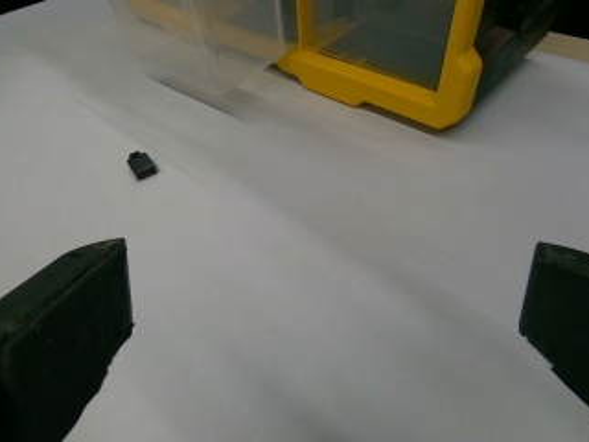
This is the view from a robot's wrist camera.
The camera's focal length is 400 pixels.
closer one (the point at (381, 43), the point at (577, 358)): point at (577, 358)
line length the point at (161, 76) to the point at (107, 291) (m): 0.324
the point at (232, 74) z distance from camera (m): 0.276
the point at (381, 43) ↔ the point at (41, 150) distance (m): 0.256
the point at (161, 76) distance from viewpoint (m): 0.356
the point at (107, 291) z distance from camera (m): 0.078
